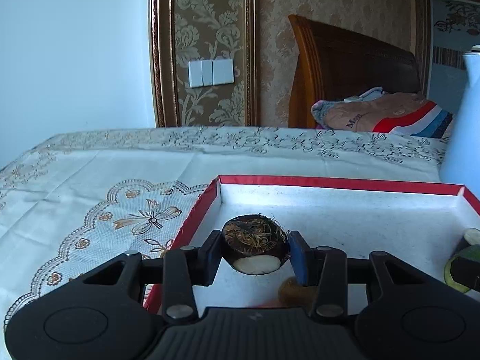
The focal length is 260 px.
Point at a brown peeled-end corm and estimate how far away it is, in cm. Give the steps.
Pixel: (254, 247)
Edge pixels: (224, 244), (287, 244)
Apparent size = 287 - 224 = 63 px
True size ≈ 3.4 cm
Distance from the camera = focal length * true size / apparent size = 260 * 3.4 / 63 = 14.0 cm
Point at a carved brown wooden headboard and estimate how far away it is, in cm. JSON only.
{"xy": [340, 63], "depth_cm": 116.7}
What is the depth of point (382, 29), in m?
1.556
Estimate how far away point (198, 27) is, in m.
0.739
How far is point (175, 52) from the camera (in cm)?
72.6
